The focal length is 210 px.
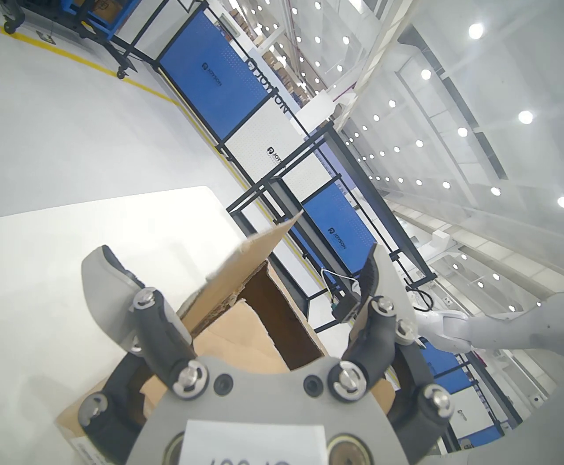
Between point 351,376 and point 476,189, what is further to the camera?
point 476,189

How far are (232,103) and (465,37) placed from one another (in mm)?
3864

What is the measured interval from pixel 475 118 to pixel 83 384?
547.3 cm

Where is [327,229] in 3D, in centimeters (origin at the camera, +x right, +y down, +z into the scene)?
(85.0, -9.9, 311.4)

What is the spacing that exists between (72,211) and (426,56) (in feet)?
17.71

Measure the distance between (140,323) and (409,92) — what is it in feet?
19.49

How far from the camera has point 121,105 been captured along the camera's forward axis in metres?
1.76

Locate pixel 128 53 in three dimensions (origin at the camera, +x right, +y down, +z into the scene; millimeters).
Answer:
(-1679, -2172, 2320)

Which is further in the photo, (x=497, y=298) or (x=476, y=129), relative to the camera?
(x=497, y=298)

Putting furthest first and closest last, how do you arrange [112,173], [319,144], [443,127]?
[443,127]
[112,173]
[319,144]

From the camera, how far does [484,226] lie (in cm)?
459.3

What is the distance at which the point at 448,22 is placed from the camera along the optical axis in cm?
291.3

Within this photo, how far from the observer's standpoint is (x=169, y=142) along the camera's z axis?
2.11 meters

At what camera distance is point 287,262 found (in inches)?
107.61

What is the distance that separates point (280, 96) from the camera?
2772mm

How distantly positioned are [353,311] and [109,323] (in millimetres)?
435

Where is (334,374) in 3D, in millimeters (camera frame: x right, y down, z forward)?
(18, 37, 56)

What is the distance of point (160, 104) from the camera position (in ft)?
8.04

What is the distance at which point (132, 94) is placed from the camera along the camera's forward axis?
2.04 metres

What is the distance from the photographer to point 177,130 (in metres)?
2.42

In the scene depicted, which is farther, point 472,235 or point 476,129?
point 472,235

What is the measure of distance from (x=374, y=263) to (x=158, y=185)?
1.78 m

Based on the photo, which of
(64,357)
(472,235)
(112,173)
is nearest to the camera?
(64,357)
